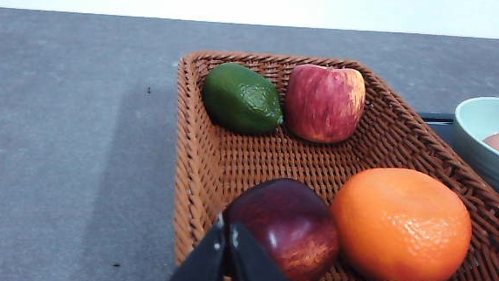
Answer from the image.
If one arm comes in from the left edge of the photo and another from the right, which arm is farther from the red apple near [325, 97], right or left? left
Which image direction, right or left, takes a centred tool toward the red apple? right
